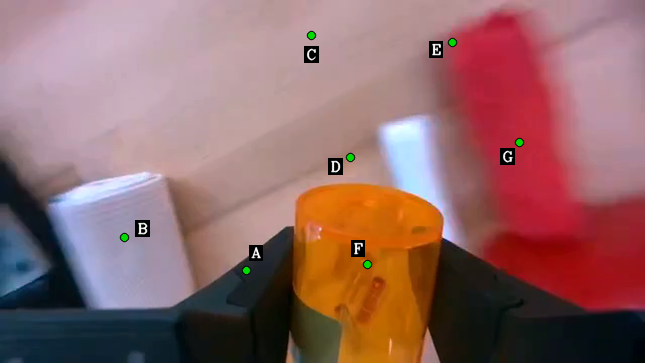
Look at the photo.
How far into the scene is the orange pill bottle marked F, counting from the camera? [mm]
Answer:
Depth: 73mm.
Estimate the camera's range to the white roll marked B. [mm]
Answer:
Depth: 182mm.
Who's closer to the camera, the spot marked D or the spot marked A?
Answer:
It's the spot marked A.
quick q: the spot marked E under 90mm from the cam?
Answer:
no
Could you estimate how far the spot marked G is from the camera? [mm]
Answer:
200mm or so.
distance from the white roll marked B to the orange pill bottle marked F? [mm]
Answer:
Just about 165mm.
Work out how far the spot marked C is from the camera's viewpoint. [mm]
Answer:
About 190mm.
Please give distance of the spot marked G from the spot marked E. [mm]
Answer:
approx 74mm
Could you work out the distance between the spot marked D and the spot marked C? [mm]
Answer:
It comes to 76mm.
